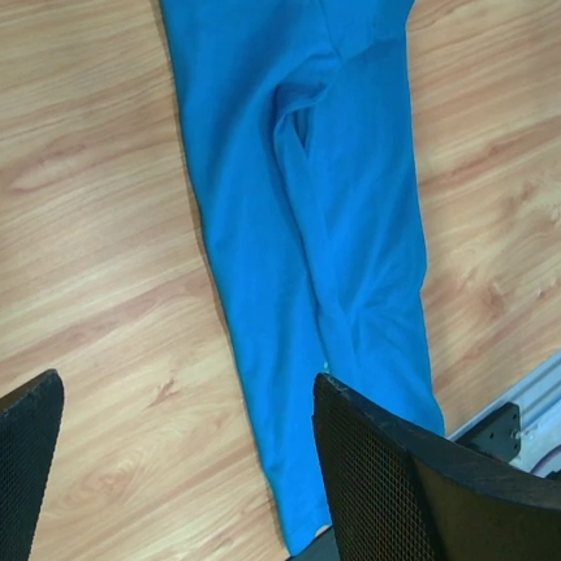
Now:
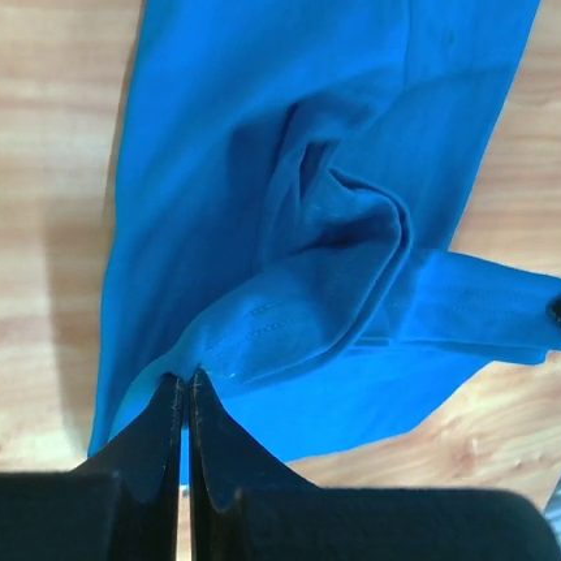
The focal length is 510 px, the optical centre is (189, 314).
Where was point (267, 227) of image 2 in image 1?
[286, 172]
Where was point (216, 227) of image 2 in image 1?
[255, 185]
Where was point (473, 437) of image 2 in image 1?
[493, 281]
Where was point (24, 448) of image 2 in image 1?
[187, 377]
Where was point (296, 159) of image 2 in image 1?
[288, 123]
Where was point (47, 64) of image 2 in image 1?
[130, 125]
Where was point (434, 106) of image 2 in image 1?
[360, 56]
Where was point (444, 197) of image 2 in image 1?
[392, 111]
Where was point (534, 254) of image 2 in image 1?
[475, 126]
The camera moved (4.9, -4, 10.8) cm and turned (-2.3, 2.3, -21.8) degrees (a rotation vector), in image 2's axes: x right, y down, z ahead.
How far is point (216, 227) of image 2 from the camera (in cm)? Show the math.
In image 1: (255, 185)
Lens distortion: small
Corrected for the turn = (255, 185) rotated by (2.3, -2.3, 21.8) degrees = (282, 195)
Parallax in x = 282 - 216 = 66 px
Pixels from centre = 282 - 189 = 93 px
Depth = (focal length × move right - pixels from centre × move ahead) / parallax = (510 × 4.9 - 93 × 10.8) / 66 = (2499 - 1004.4) / 66 = 1494.6 / 66 = 22.6 cm
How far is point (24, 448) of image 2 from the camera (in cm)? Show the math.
In image 1: (187, 377)
Lens distortion: small
Corrected for the turn = (187, 377) rotated by (2.3, -2.3, 21.8) degrees = (148, 348)
Parallax in x = 148 - 24 = 124 px
Pixels from centre = 148 - 189 = -41 px
Depth = (focal length × move right - pixels from centre × move ahead) / parallax = (510 × 4.9 - (-41) × 10.8) / 124 = (2499 - (-442.8)) / 124 = 2941.8 / 124 = 23.7 cm
